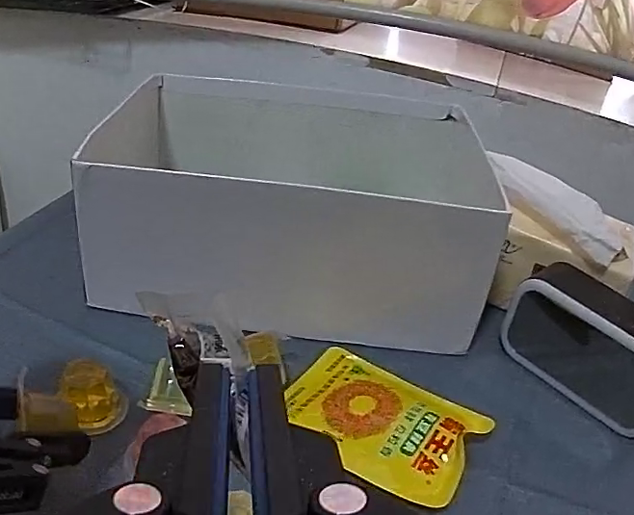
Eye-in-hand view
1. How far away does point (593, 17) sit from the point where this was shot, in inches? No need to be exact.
Its depth is about 20 in.
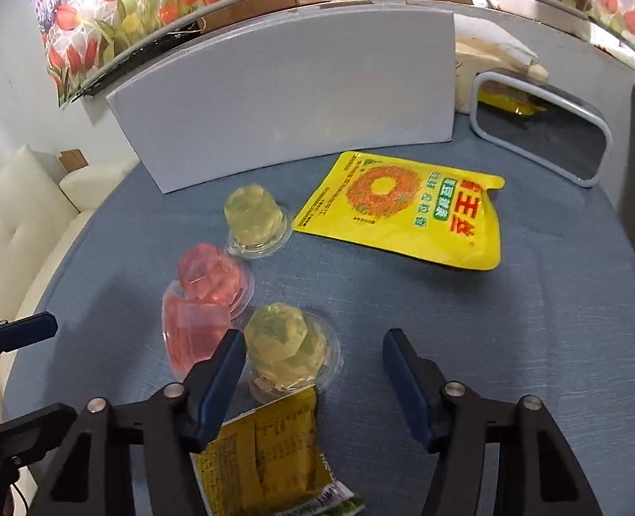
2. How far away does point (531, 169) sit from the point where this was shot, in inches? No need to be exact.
Its depth is about 7 in.
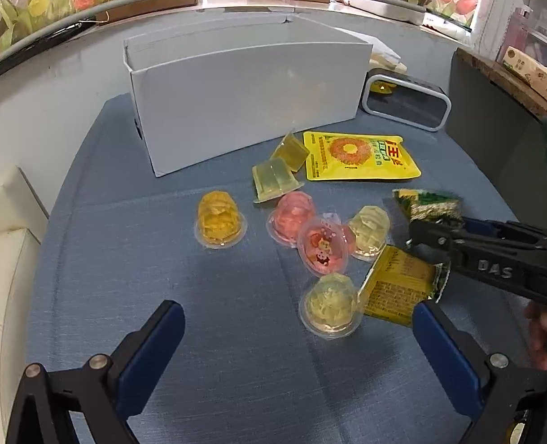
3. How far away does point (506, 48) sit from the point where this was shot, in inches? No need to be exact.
Its depth is about 19 in.
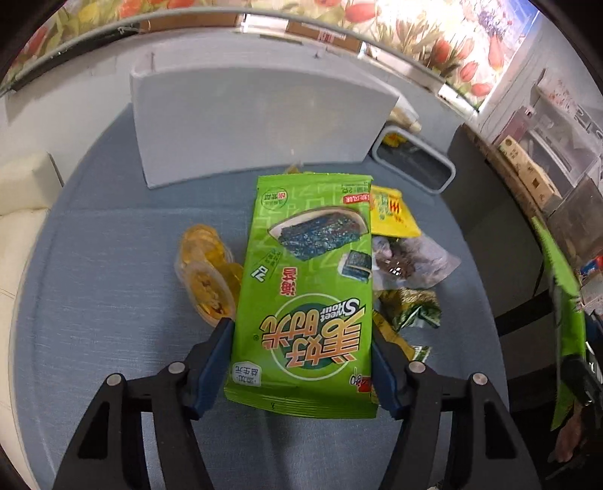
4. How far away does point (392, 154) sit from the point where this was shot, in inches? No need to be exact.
Its depth is about 12 in.
